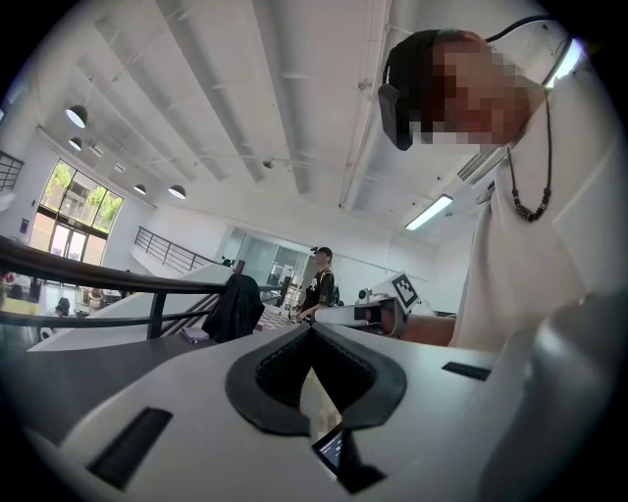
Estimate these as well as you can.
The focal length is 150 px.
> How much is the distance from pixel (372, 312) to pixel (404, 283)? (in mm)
They're about 89 mm apart.
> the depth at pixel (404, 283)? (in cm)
24.5 cm from the camera.
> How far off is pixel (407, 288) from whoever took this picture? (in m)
0.241 m.
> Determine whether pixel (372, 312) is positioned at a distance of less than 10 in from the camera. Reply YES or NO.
YES.
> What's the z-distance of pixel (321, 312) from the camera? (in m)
Maybe 0.197 m.
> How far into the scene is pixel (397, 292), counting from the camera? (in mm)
It's 227 mm away.
